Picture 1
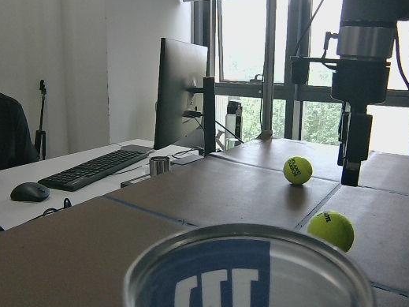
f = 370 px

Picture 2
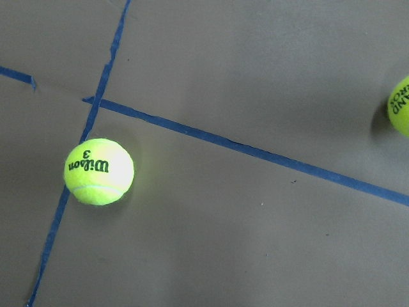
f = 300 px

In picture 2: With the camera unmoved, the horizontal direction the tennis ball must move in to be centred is right.
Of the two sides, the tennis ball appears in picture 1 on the right.
